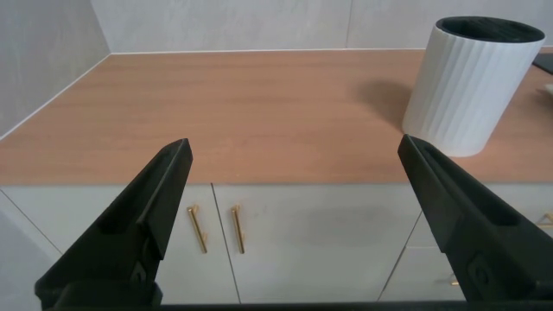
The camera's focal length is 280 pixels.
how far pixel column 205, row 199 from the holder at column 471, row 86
47.0 centimetres.
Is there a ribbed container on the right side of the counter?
Yes, a ribbed container stands on the right side of the counter.
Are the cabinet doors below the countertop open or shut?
Shut
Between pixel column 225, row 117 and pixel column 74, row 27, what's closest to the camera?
Pixel column 225, row 117.
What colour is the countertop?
The countertop is a pinkish brown.
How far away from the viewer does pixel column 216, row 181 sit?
46.7 centimetres.
